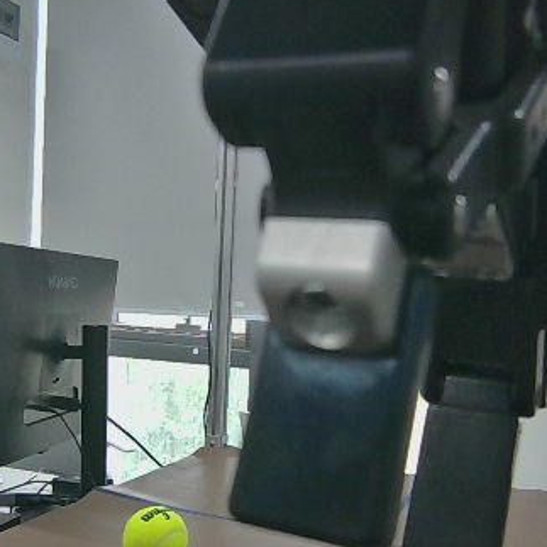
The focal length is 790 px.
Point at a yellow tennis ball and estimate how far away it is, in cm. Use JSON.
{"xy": [154, 535], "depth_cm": 80.0}
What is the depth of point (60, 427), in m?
1.266
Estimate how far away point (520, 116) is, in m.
0.124
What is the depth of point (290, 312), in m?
0.104
